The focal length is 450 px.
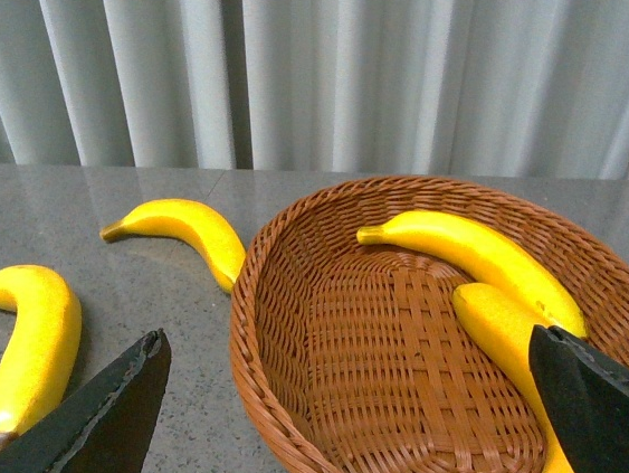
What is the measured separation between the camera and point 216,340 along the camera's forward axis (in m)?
0.326

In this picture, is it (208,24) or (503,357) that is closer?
(503,357)

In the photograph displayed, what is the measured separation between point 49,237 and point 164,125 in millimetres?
246

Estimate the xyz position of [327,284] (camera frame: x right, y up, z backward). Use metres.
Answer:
(0.011, -0.040, -0.373)

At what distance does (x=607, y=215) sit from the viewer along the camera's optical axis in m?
0.528

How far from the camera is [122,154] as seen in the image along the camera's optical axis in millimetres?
665

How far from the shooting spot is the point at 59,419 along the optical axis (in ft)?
0.222

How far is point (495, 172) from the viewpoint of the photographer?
65.7cm

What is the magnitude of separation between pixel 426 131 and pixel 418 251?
0.854 feet

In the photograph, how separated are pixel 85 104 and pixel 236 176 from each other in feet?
0.760

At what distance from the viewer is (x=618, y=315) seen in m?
0.293

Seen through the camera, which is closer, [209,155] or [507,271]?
[507,271]

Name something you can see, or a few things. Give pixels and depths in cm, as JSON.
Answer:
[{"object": "table bananas", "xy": [38, 334], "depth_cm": 27.5}]

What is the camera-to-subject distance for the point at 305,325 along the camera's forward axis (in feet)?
1.080

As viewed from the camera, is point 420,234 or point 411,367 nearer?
point 411,367

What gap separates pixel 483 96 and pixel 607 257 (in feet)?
1.168

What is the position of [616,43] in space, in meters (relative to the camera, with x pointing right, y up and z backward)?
(0.374, 0.240, -0.561)

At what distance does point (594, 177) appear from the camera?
0.647 metres
